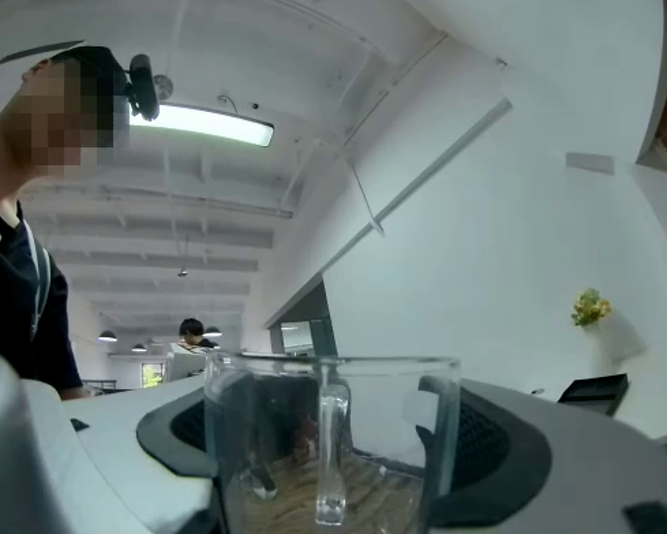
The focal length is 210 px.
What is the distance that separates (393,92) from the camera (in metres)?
1.420

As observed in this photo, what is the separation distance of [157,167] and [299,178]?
1.821 metres

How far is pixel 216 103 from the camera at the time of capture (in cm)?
138.1

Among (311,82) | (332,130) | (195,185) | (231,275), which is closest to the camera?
(311,82)

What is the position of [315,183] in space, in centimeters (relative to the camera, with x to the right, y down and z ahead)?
(-22.9, -106.8, 252.8)

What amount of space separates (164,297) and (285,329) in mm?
3343

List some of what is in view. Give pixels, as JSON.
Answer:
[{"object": "handle", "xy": [332, 469]}]

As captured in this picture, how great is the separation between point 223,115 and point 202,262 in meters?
3.732

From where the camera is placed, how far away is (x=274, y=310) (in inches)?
146.37

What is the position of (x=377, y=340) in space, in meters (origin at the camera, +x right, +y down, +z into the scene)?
(0.355, 0.602, 1.607)

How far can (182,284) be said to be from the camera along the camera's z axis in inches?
180.94

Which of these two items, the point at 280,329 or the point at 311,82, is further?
the point at 280,329

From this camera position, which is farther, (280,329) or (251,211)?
(280,329)

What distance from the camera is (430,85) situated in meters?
1.125

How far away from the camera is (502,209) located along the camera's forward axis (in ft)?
2.867

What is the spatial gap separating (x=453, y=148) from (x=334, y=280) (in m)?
1.594

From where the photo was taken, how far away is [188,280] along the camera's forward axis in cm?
461.7

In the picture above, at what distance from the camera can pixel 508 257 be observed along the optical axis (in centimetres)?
85.4
